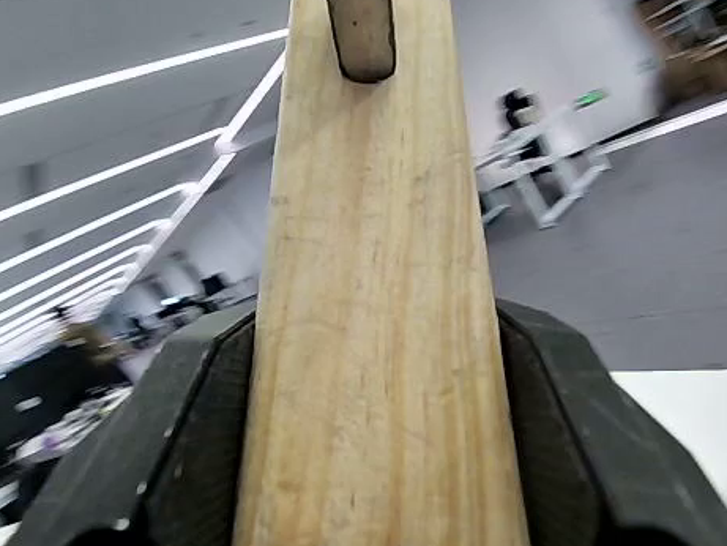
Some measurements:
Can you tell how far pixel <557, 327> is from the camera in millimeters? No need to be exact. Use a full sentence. The z-distance from the camera to pixel <557, 327> is 74 millimetres.
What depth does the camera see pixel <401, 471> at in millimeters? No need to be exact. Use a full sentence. The camera is separated from pixel <401, 471> by 69 millimetres.
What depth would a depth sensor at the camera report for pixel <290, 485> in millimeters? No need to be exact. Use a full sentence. Looking through the camera, pixel <290, 485> is about 70 millimetres away.
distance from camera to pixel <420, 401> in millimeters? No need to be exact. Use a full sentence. Pixel <420, 401> has a depth from the camera of 73 millimetres.
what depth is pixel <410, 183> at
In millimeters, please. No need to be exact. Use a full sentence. The z-distance from the camera to pixel <410, 183> is 92 millimetres.
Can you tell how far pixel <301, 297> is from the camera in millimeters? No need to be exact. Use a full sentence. Pixel <301, 297> is at a depth of 85 millimetres.
